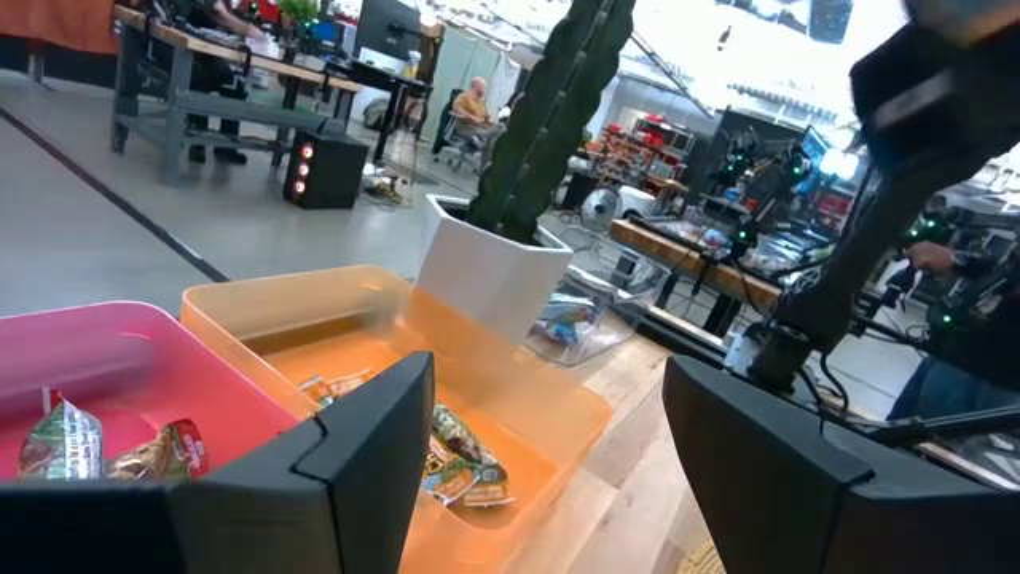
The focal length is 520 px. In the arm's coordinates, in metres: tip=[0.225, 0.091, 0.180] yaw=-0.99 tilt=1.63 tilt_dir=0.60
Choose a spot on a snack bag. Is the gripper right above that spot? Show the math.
Snack bag: pixel (61, 447)
Spot straight below the gripper: below the image
Gap right in the image: about -0.174 m
Gap up in the image: about 0.100 m
Image right, in the arm's axes = (cos(yaw), sin(yaw)) = (cos(-0.99), sin(-0.99)) = (0.549, -0.836)
Image up, in the arm's axes = (-sin(yaw), cos(yaw)) = (0.836, 0.549)
Move = gap right * image right + gap up * image up = -0.174 * (0.549, -0.836) + 0.100 * (0.836, 0.549) = (-0.012, 0.200) m
Target = tip + move = (0.225, 0.091) + (-0.012, 0.200) = (0.213, 0.291) m
Length of the move = sqrt((-0.012)^2 + 0.200^2) = 0.200 m
Lined up (within 0.02 m)? 0.200 >= 0.02, so no
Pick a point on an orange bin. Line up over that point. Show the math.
Orange bin: pixel (330, 324)
Spot straight below the gripper: below the image
Gap right in the image: about -0.127 m
Gap up in the image: about 0.330 m
Image right, in the arm's axes = (cos(yaw), sin(yaw)) = (cos(-0.99), sin(-0.99)) = (0.549, -0.836)
Image up, in the arm's axes = (-sin(yaw), cos(yaw)) = (0.836, 0.549)
Move = gap right * image right + gap up * image up = -0.127 * (0.549, -0.836) + 0.330 * (0.836, 0.549) = (0.206, 0.287) m
Target = tip + move = (0.225, 0.091) + (0.206, 0.287) = (0.431, 0.378) m
Length of the move = sqrt(0.206^2 + 0.287^2) = 0.353 m
Already lined up (within 0.02 m)? 0.353 >= 0.02, so no
